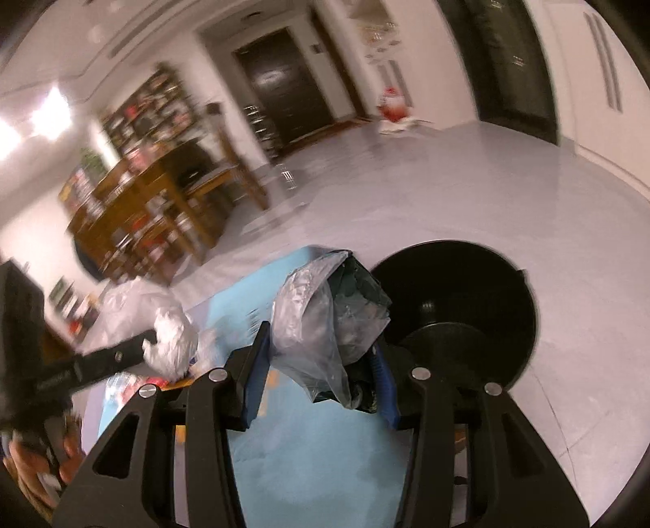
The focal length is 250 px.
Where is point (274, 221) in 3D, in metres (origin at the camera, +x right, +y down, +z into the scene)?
(-0.317, -0.291, 1.613)

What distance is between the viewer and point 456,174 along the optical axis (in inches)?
44.37

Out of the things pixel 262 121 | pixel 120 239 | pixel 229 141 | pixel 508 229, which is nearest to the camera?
pixel 508 229

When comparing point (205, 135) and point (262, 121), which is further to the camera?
point (262, 121)

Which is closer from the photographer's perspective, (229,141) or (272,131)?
(229,141)

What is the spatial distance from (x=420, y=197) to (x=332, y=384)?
3.847 feet

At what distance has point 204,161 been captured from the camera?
2.101 m

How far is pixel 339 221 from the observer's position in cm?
123.9

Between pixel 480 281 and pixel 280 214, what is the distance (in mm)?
1528

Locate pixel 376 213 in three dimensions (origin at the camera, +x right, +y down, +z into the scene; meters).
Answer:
(0.255, -0.248, 1.151)

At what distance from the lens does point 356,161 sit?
1.898 meters

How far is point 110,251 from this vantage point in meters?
1.415

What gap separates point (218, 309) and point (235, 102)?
305.2 centimetres

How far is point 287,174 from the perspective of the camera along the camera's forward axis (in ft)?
7.956

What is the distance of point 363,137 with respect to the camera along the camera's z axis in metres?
2.472

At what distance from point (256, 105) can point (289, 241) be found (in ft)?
9.850

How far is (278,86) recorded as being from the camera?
11.420 feet
